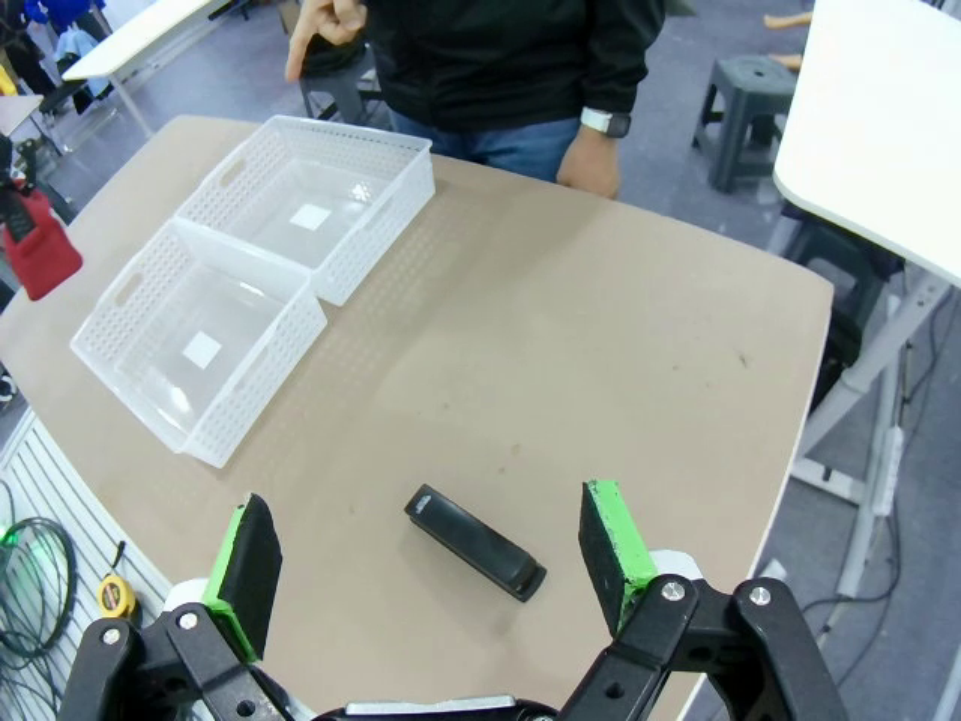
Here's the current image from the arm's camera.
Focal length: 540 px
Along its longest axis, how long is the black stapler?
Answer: It measures roughly 11.9 cm.
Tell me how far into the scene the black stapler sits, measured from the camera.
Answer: It's roughly 39.0 cm from the lens.
